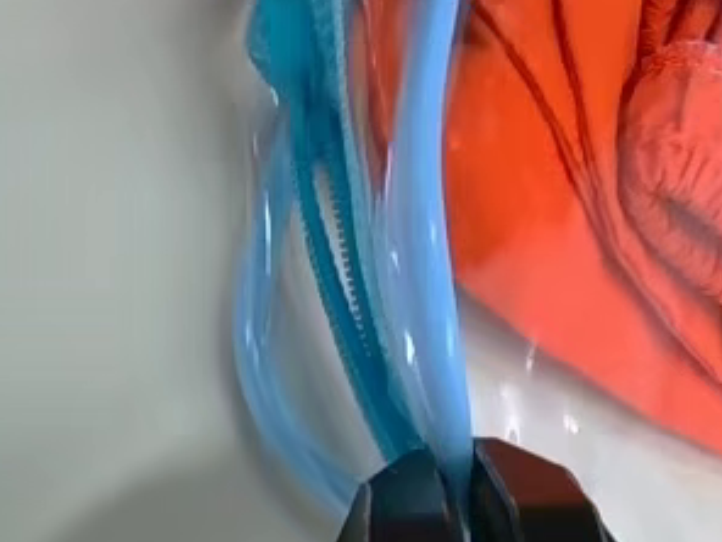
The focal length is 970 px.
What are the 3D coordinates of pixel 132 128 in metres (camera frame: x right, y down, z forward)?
(-0.032, -0.020, 0.141)

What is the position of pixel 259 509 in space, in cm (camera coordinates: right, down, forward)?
(-1.4, 3.2, 12.7)

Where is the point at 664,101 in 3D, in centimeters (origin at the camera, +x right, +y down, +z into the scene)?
(4.5, -2.5, 14.3)

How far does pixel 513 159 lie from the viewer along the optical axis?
131 mm

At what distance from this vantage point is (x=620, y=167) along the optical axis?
0.463 feet

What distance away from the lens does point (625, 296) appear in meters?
0.146

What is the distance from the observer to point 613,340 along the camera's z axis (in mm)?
148

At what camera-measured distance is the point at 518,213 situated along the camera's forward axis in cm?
13.2

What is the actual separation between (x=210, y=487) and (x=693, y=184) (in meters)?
0.083

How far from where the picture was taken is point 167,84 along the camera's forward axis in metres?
0.146

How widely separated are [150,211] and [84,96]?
1.8 centimetres

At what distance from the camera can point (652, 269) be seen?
0.146 metres

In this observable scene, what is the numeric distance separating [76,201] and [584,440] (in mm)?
85

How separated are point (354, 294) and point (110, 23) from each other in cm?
6.5

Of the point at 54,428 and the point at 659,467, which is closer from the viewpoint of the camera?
the point at 54,428

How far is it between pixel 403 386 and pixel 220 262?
2.00 inches

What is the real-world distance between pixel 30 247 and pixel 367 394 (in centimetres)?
5.1

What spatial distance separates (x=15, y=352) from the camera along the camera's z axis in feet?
0.397

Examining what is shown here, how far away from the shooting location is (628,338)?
0.149 metres
